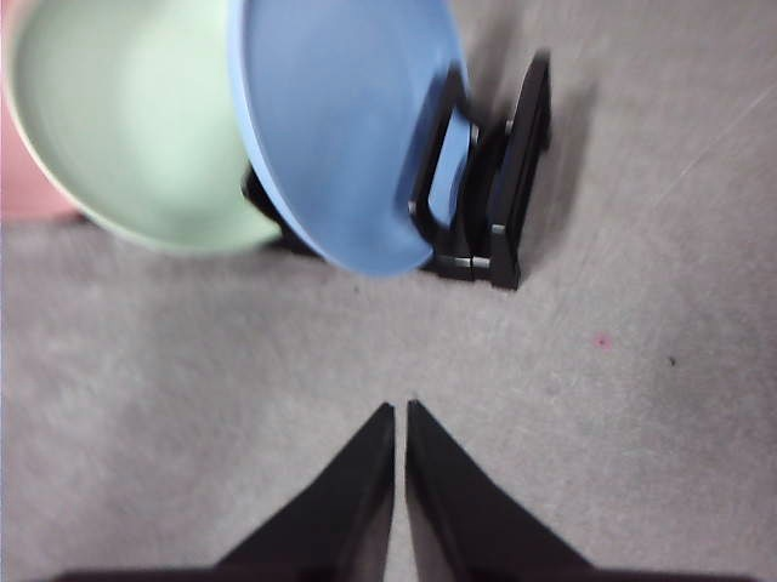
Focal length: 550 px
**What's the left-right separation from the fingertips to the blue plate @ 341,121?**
0.031 m to the left

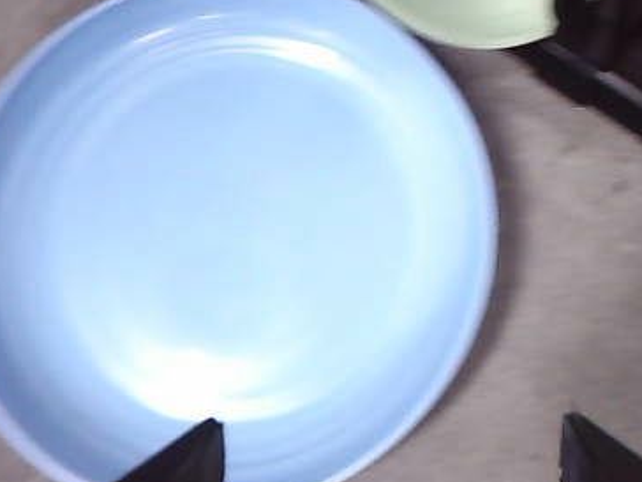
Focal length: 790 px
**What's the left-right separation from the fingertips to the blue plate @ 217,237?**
0.067 m to the left

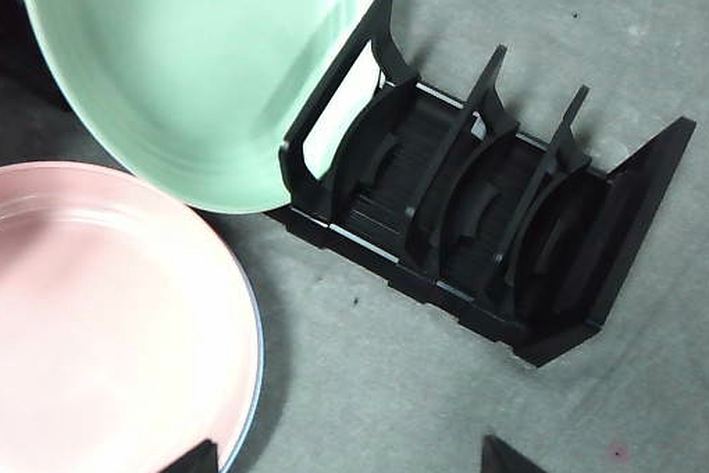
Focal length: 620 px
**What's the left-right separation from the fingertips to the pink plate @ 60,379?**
0.148 m to the left

